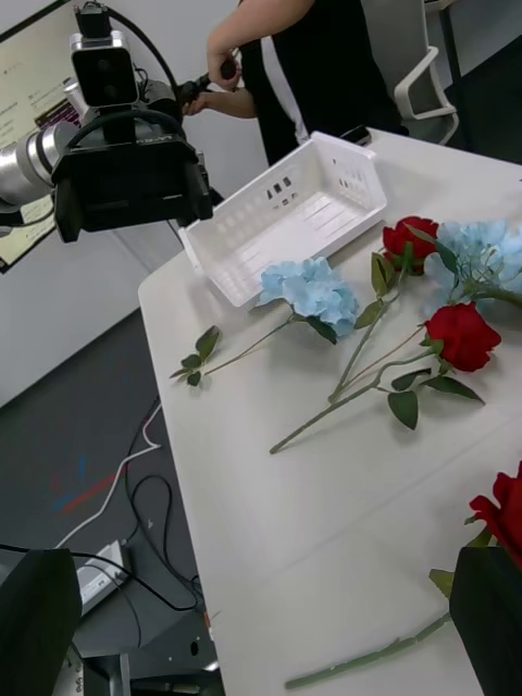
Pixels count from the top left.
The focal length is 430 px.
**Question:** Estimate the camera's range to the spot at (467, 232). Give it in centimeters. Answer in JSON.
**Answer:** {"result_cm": 54.1}

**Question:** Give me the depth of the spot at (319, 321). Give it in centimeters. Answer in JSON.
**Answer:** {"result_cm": 61.2}

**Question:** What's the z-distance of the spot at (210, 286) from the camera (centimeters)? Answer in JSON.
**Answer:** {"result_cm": 76.2}

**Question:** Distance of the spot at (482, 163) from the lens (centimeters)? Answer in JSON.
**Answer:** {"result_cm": 74.4}

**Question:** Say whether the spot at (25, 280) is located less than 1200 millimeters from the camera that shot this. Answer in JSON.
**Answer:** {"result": false}

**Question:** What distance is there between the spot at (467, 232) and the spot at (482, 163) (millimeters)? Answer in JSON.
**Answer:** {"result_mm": 299}

